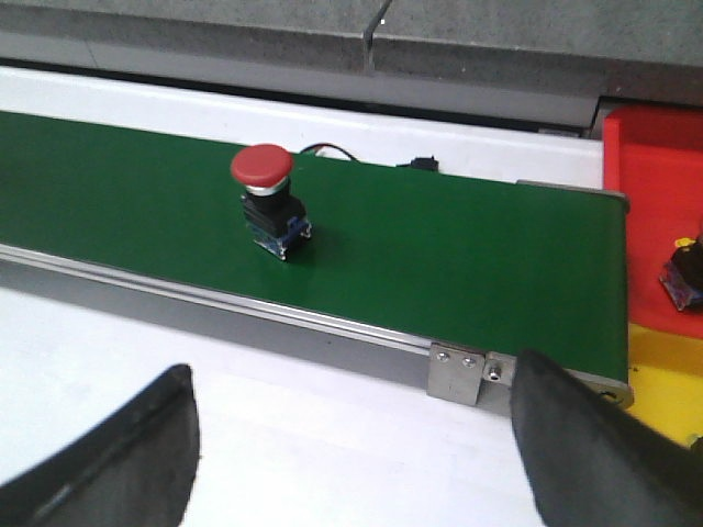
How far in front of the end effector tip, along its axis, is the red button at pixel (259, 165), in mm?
218
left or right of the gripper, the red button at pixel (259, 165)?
left
